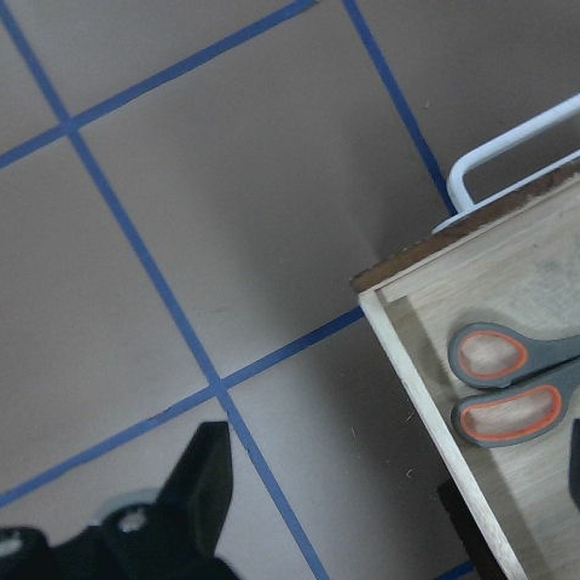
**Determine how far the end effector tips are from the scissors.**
7.2 in.

